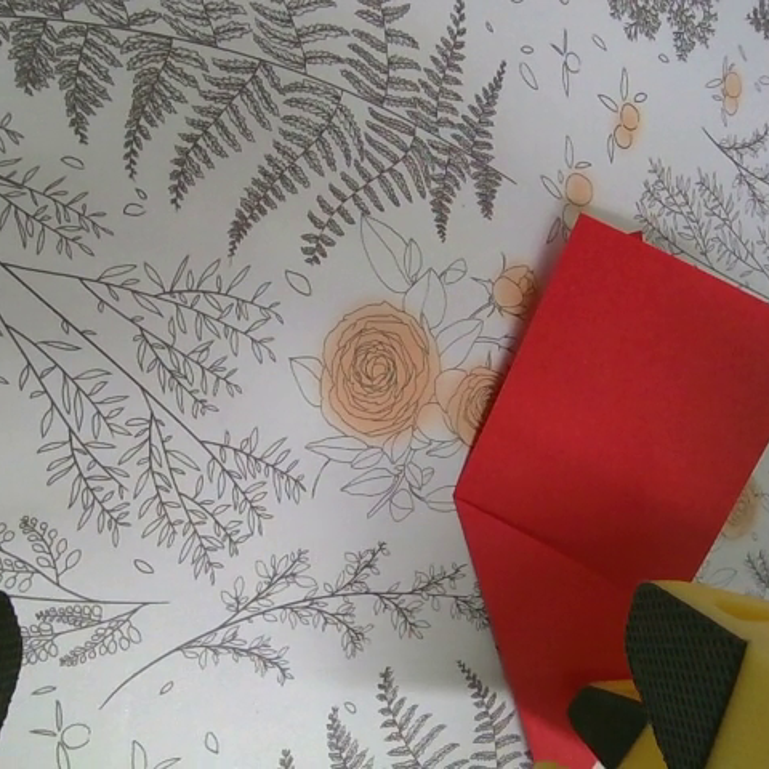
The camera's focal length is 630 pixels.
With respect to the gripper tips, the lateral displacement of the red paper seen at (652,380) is 0.110 m right.
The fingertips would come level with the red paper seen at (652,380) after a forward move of 0.113 m.
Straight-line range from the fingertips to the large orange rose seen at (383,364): 0.101 m.
